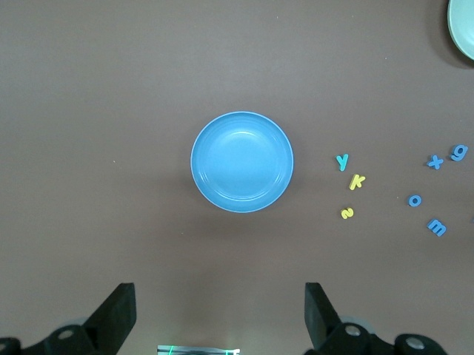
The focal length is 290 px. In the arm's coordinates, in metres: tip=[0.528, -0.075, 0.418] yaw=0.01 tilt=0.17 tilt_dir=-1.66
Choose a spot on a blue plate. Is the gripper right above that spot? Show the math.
Blue plate: at (242, 153)
Going straight down, the gripper lands at: (237, 158)
Error right in the picture ~ 0.010 m
Error up in the picture ~ 0.010 m
Picture right, in the arm's axes = (cos(yaw), sin(yaw)) = (cos(0.01), sin(0.01)) = (1.000, 0.010)
Picture up, in the arm's axes = (-sin(yaw), cos(yaw)) = (-0.010, 1.000)
Move = error right * picture right + error up * picture up = 0.010 * (1.000, 0.010) + 0.010 * (-0.010, 1.000) = (0.010, 0.010) m
Goal = tip + move = (0.528, -0.075) + (0.010, 0.010) = (0.538, -0.065) m
Length of the move = sqrt(0.010**2 + 0.010**2) = 0.014 m
Lined up (within 0.02 m)? 0.014 < 0.02, so yes
